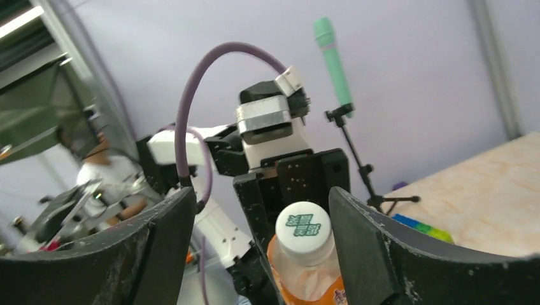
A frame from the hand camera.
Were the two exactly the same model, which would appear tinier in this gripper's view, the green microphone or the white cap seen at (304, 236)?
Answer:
The green microphone
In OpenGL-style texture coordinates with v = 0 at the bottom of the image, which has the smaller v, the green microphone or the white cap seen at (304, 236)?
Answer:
The white cap
